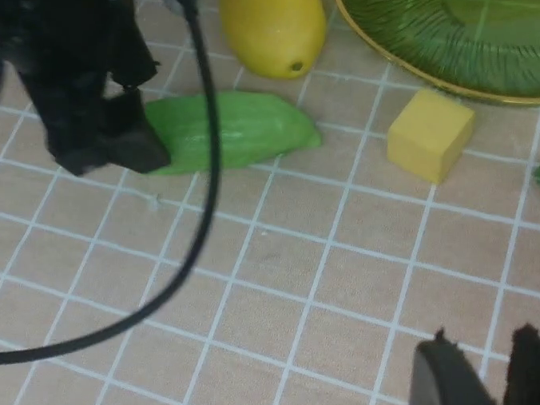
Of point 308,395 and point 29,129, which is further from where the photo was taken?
point 29,129

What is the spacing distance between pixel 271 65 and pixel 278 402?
208 mm

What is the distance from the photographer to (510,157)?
1.467 ft

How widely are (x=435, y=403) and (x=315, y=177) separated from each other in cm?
36.7

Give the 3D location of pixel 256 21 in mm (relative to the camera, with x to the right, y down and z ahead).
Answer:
(-9, -113, 458)

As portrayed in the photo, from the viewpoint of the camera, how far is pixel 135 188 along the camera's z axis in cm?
46.9

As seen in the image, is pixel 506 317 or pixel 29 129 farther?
pixel 29 129

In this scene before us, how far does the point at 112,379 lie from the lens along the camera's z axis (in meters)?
0.411

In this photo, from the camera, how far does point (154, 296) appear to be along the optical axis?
43.2cm

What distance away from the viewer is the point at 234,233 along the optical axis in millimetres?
446

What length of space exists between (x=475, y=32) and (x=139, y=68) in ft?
0.734

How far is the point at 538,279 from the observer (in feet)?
1.349

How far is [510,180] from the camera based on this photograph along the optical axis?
44.0cm

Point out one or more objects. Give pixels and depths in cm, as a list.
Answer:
- lemon (272, 15): 45.5 cm

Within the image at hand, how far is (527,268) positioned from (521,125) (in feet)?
0.304

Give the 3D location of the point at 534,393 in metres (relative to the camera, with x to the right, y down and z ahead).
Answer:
(0.035, 0.026, 0.102)

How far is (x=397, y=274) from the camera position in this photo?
42.1cm
